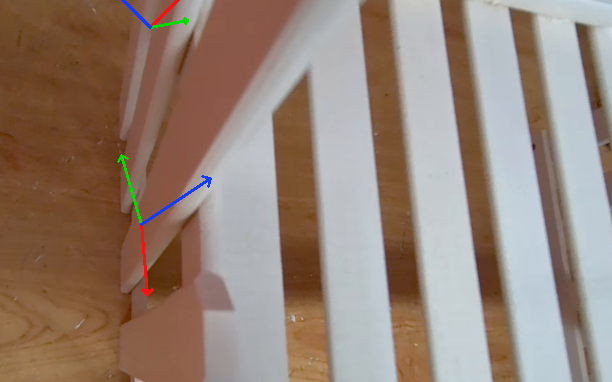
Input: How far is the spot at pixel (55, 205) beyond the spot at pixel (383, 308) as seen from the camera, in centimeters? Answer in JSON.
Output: {"value_cm": 8.9}
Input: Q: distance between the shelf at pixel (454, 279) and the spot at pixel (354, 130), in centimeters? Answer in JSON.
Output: {"value_cm": 4.8}
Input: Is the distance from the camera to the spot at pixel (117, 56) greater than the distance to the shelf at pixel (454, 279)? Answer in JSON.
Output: {"value": true}
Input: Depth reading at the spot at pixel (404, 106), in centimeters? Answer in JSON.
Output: {"value_cm": 14.8}
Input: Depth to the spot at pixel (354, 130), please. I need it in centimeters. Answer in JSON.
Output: {"value_cm": 13.6}
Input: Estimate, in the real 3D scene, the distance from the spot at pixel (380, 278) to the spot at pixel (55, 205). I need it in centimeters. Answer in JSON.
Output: {"value_cm": 17.2}
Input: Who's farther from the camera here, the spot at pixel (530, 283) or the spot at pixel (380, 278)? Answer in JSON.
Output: {"value": "spot at pixel (530, 283)"}
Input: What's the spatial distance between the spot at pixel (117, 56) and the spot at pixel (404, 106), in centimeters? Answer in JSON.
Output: {"value_cm": 17.8}
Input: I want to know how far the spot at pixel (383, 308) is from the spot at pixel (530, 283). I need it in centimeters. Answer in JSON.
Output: {"value_cm": 5.2}
